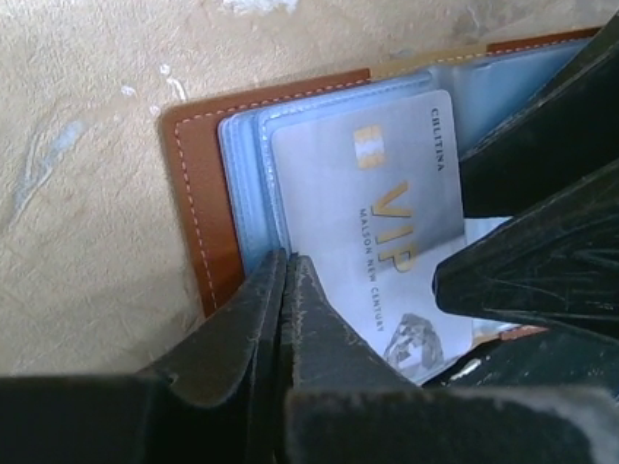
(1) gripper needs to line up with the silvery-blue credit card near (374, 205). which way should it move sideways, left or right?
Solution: Right
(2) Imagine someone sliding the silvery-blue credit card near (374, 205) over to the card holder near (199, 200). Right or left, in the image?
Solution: Left
